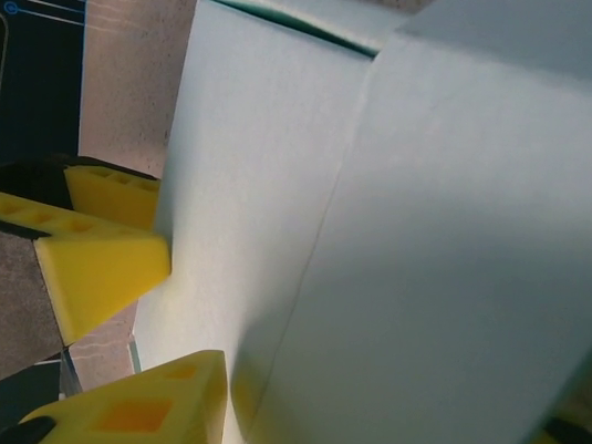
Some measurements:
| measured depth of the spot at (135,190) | 17.6 centimeters |
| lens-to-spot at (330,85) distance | 7.3 centimeters |
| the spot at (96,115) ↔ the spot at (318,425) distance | 51.4 centimeters |
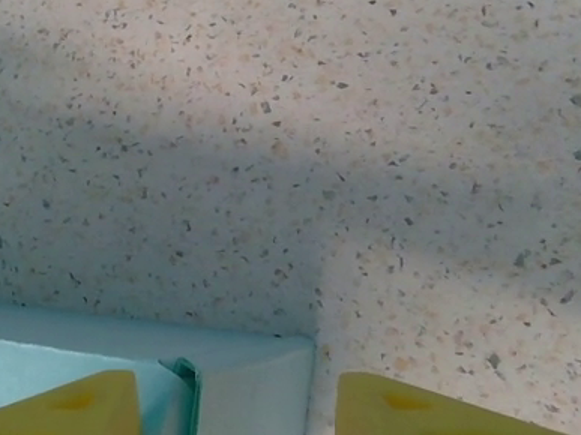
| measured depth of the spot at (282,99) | 21.3 centimeters |
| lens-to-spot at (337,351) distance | 19.7 centimeters |
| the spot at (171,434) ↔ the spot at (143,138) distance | 14.8 centimeters |
